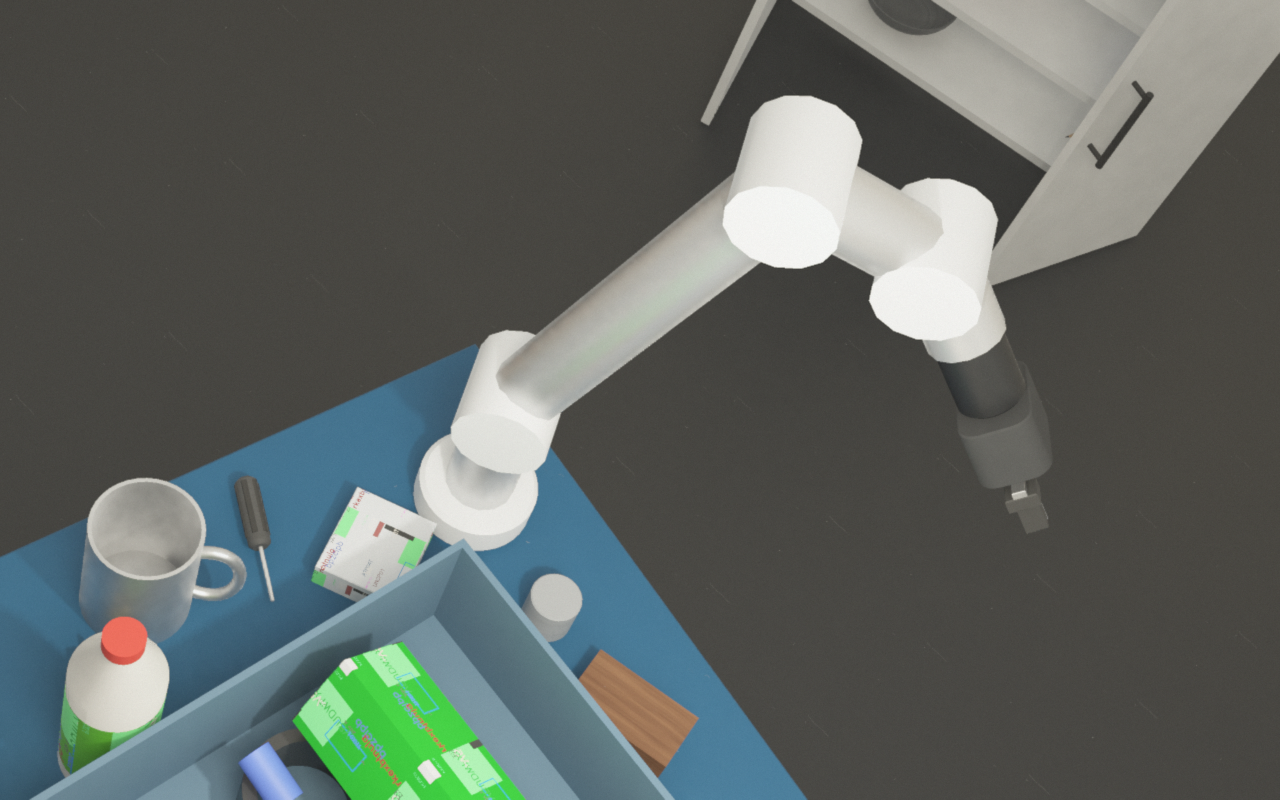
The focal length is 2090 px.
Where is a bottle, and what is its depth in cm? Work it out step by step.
Pixel: (110, 693)
Edge pixels: (62, 714), (162, 654)
Size in the image = √((162 − 62)² + (714 − 654)²) = 117 px
Actual size ≈ 8.5 cm
Distance from the camera = focal length × actual size ÷ size in the image = 2090 × 8.5 ÷ 117 = 151.8 cm
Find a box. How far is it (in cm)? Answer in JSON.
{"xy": [372, 546], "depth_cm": 169.5}
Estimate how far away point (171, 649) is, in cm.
163.0
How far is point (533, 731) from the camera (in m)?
1.66
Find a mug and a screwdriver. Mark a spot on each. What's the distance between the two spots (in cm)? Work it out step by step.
Mug: pixel (148, 546), depth ≈ 165.7 cm
Screwdriver: pixel (254, 520), depth ≈ 168.7 cm
Gap in the image plane ≈ 8.1 cm
Depth gap = 168.7 − 165.7 = 3.0 cm
Distance = √(gap in the image plane² + depth gap²) = √(8.1² + 3.0²) = 8.6 cm
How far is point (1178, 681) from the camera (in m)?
2.83
